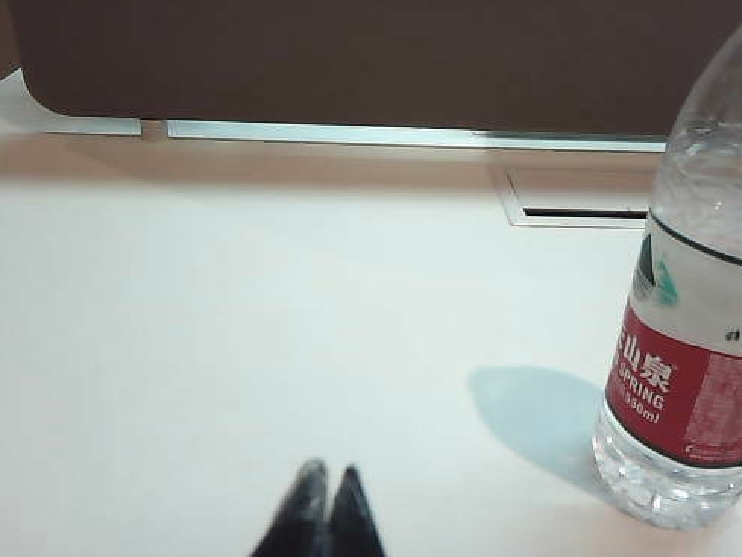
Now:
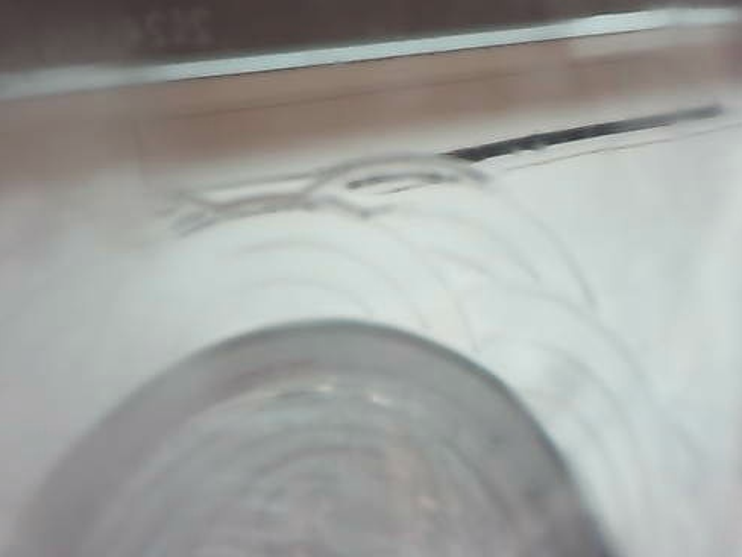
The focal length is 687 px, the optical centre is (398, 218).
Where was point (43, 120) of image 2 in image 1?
[443, 160]
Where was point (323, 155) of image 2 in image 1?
[622, 203]
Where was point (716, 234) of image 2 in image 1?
out of view
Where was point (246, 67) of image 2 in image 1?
[567, 146]
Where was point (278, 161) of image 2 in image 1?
[591, 202]
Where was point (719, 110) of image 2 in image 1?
out of view
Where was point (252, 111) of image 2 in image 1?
[572, 172]
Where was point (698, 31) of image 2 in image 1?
out of view
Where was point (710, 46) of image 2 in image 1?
out of view
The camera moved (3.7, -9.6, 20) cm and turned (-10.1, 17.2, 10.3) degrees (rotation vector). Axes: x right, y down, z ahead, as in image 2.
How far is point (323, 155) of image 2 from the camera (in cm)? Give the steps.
Same point in image 1: (622, 203)
Lens distortion: small
Without the rotation = (622, 203) rotated by (10.1, -17.2, -10.3) degrees = (395, 63)
Disparity in y = 63 - 155 = -92 px
Pixels from centre = 63 - 218 = -155 px
Depth = (focal length * move down - pixels from centre * move ahead) / disparity = (687 * (-9.6) - (-155) * 20) / (-92) = (-6595.2 - (-3100)) / (-92) = -3495.2 / (-92) = 38.0 cm
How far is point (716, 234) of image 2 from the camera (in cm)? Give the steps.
Same point in image 1: out of view, so can't triangulate
Estimated depth ~ 34.3 cm
